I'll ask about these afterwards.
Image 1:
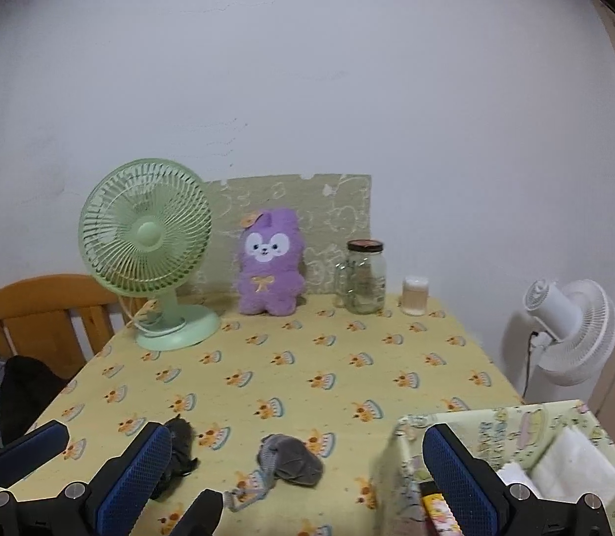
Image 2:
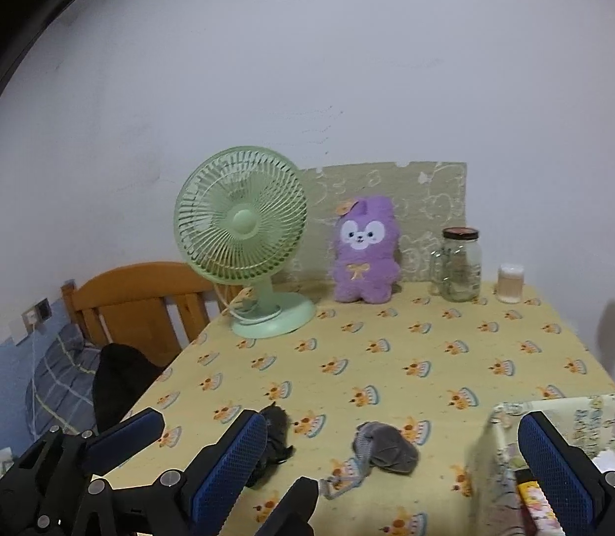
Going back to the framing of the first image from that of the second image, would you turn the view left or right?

right

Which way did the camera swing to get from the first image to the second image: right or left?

left

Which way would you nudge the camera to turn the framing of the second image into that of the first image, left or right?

right

